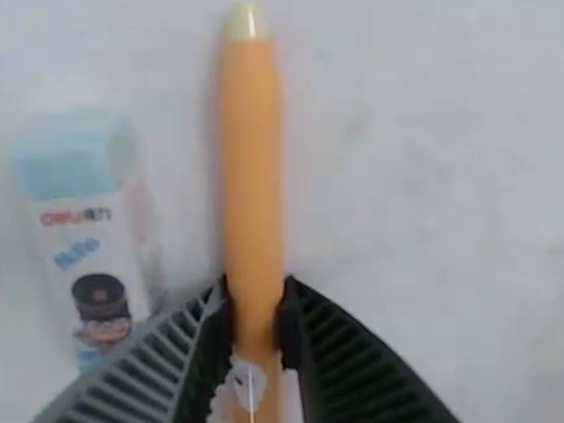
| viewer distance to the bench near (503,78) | 0.12 m. |
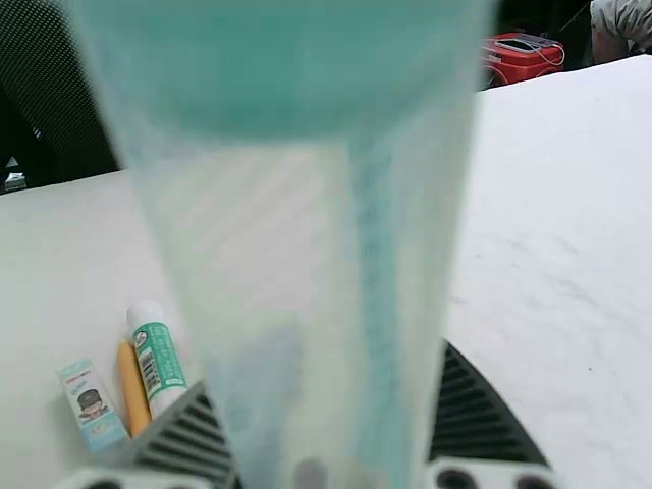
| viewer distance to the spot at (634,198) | 0.35 m. |
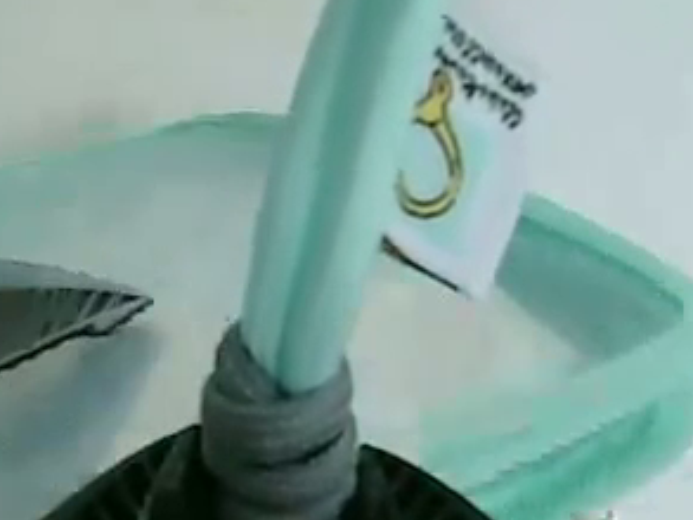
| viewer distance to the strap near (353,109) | 0.11 m. |
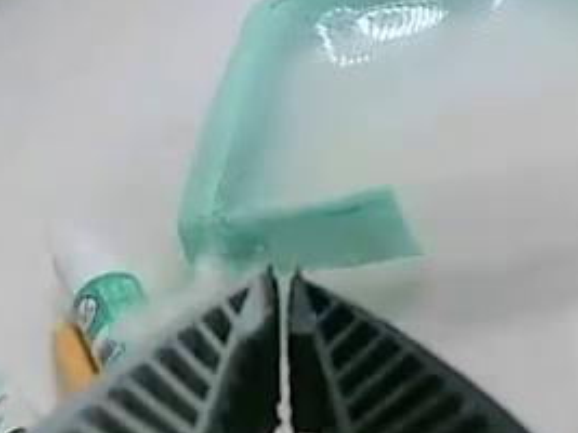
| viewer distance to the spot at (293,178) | 0.28 m. |
